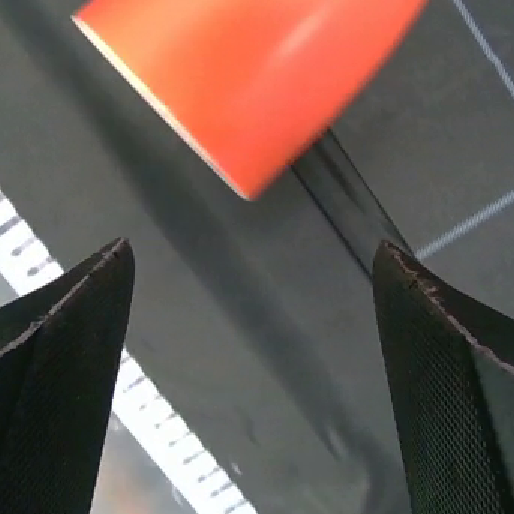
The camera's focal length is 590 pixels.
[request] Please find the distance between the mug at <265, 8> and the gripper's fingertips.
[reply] 6.9 cm
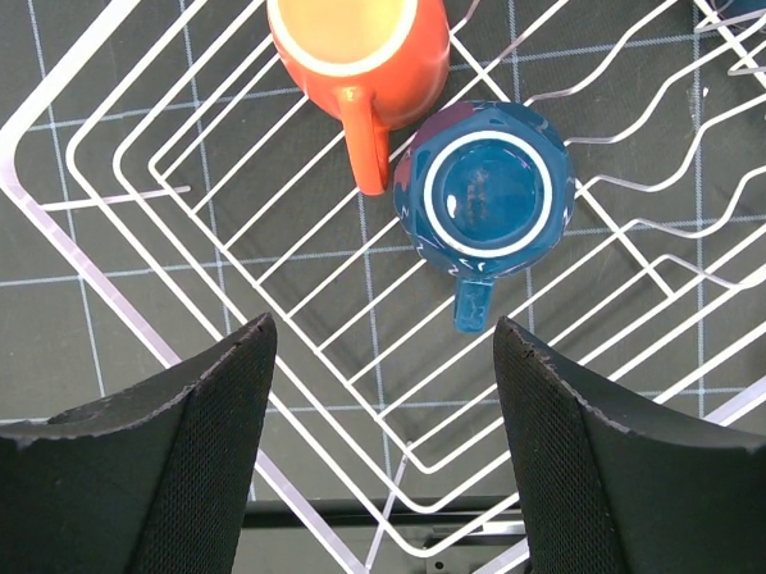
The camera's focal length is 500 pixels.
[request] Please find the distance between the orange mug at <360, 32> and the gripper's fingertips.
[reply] 11.3 cm
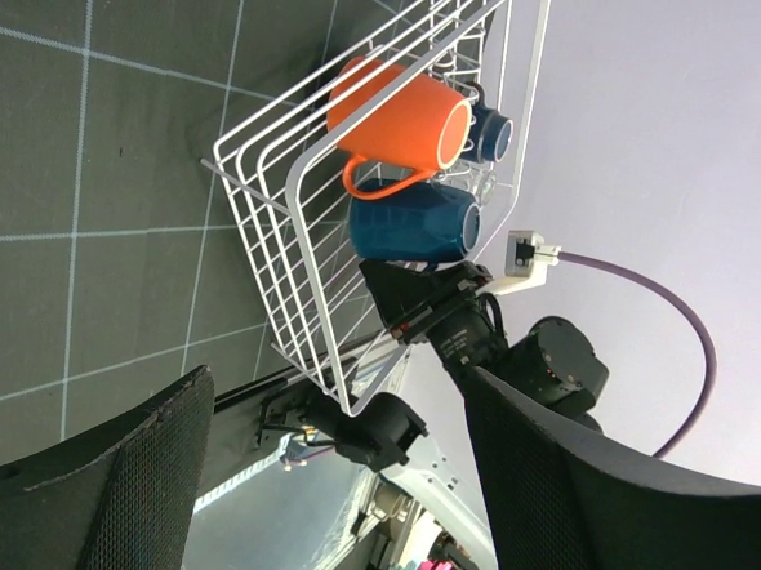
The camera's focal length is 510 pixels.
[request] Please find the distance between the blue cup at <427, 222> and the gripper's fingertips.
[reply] 33.7 cm
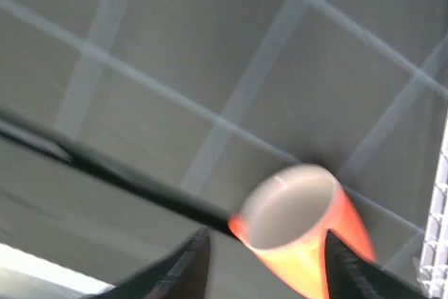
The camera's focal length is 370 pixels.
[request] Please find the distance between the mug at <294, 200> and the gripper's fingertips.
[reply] 15.1 cm
